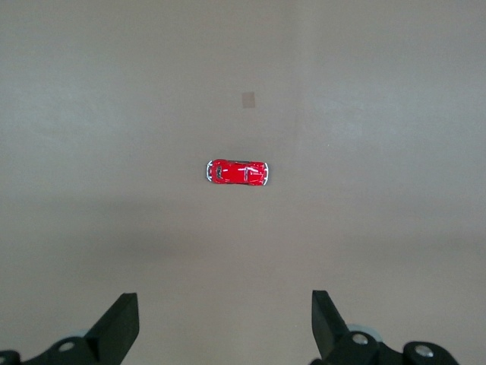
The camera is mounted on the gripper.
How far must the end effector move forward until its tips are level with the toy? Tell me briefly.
It's 39.8 centimetres.
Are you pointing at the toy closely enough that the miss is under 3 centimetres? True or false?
False.
